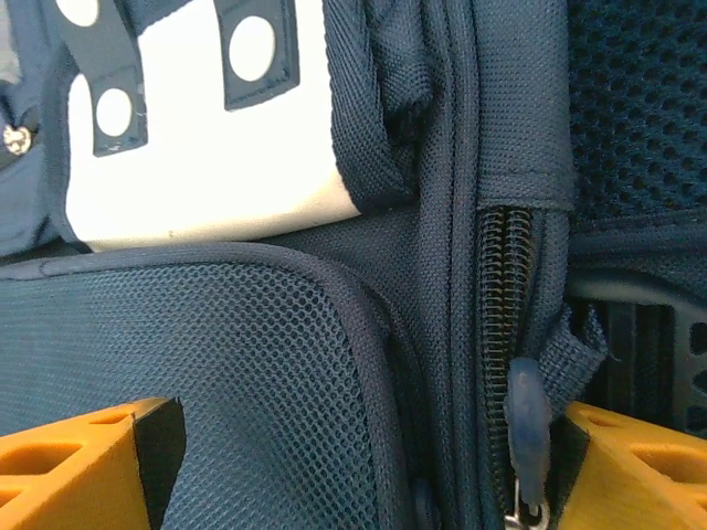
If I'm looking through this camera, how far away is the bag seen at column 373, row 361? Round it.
8 cm
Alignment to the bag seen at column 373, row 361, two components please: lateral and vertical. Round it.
right: 0 cm, up: 2 cm
